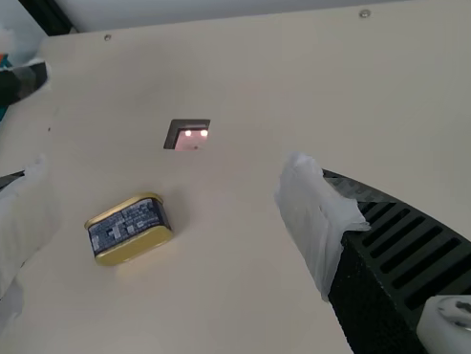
Suppose the can at [134, 227] gets nudged to the right in the picture; would it end up more centred?
Answer:
yes
If something struck the can at [134, 227] on its left as seen in the photo, would the can at [134, 227] move toward the edge or the middle of the frame?
Answer:
the middle
